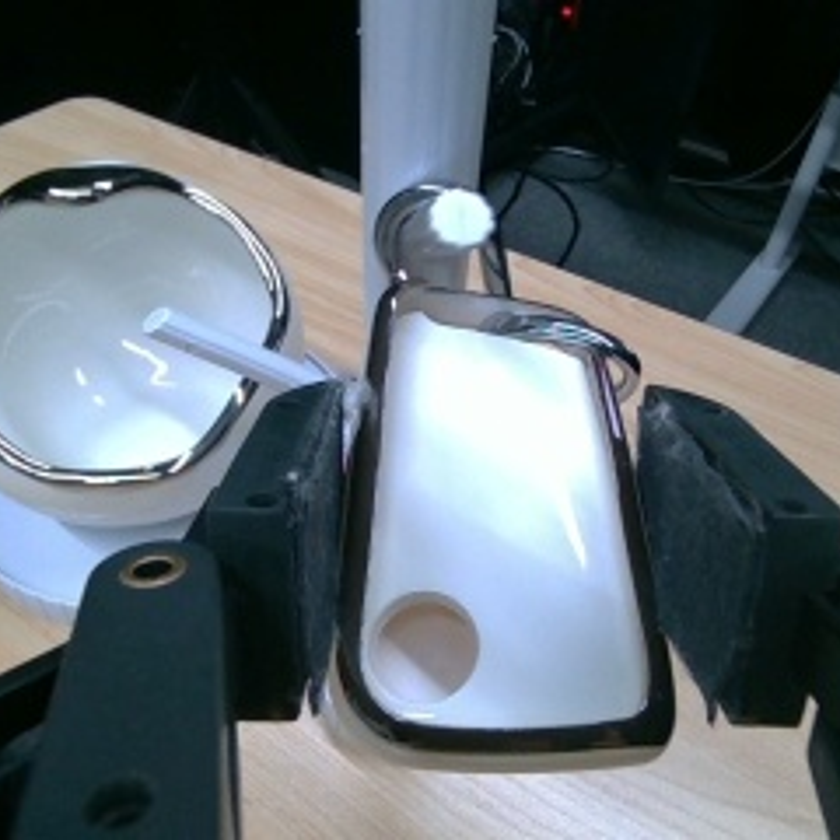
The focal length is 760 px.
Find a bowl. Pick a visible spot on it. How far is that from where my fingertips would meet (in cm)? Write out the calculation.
Where the fingertips would meet: pixel (489, 463), depth ≈ 11.2 cm
Bowl: pixel (99, 421), depth ≈ 31.9 cm
Forward = object depth − fingertip depth = 31.9 − 11.2 = 20.7 cm
Right of the fingertips ≈ -14.7 cm
Down from the fingertips ≈ -0.5 cm
Straight-line distance = √(forward² + right² + down²) = √(20.7² + (-14.7)² + (-0.5)²) = 25.4 cm
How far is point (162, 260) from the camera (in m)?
0.306
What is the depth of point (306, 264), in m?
0.458
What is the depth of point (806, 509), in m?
0.071
